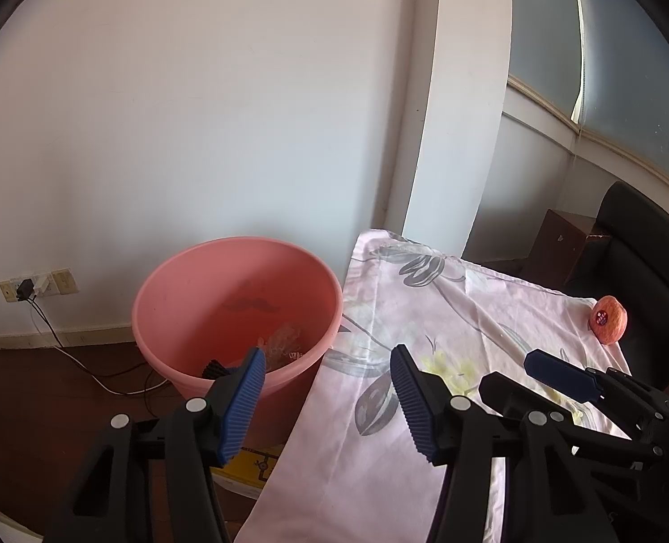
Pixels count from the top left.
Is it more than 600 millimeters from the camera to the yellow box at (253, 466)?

No.

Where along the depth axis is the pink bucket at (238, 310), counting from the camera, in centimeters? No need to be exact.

Roughly 40 centimeters.

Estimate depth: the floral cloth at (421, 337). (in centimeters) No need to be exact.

Roughly 29 centimeters.

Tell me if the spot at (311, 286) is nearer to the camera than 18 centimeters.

No.

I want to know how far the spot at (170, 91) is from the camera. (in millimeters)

Roughly 432 millimeters.

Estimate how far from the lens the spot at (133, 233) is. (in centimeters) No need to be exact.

Roughly 58 centimeters.

